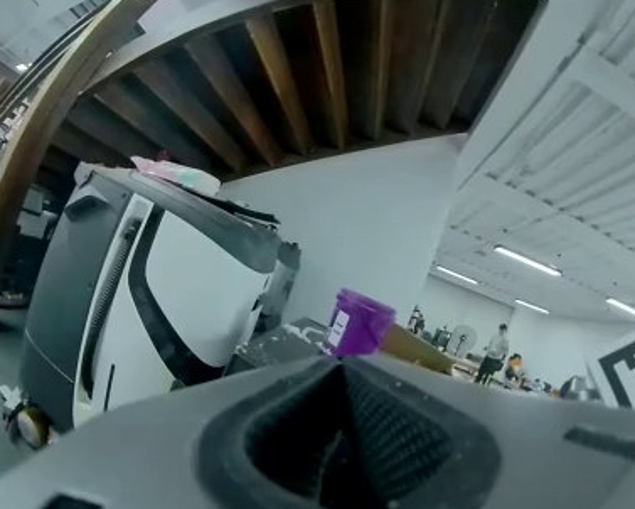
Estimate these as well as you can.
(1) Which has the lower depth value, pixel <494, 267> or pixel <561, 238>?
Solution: pixel <561, 238>
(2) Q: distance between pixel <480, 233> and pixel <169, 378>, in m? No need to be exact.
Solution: about 4.3 m
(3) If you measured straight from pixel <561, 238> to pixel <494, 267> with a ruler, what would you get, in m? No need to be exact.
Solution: about 1.6 m
